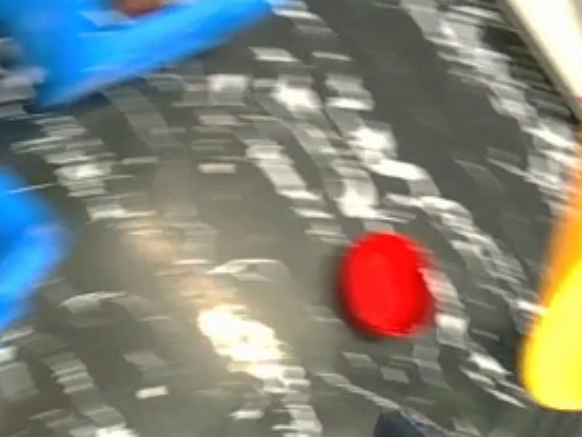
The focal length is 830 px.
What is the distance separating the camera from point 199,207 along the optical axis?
0.465 metres

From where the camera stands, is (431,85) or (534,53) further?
(534,53)

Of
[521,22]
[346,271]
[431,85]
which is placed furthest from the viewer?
[521,22]

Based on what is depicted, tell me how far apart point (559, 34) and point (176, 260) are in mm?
404

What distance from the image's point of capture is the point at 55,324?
1.301 feet

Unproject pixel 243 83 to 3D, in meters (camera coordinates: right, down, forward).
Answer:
(-0.030, -0.080, 0.509)

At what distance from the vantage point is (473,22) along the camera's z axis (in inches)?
25.57

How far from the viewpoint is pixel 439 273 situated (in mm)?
557

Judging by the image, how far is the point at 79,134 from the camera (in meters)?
0.436

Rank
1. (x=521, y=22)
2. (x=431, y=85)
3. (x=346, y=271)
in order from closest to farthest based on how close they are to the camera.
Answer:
(x=346, y=271) → (x=431, y=85) → (x=521, y=22)

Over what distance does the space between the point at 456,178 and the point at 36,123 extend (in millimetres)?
298

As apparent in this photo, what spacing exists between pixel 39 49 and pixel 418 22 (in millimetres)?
310

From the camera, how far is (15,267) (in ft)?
0.922

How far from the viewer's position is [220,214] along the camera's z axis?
47.2cm

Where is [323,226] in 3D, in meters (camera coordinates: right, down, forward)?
(0.019, 0.006, 0.512)

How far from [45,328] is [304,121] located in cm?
21.8

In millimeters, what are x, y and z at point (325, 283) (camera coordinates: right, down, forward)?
(20, 40, 500)

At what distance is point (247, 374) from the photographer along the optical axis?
45.1 centimetres

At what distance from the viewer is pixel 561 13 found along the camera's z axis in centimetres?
70.5

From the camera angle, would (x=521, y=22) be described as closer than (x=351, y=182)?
No

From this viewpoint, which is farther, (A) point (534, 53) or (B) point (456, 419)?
(A) point (534, 53)

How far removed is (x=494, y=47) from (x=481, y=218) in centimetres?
14.3

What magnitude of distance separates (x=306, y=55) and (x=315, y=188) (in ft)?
0.295
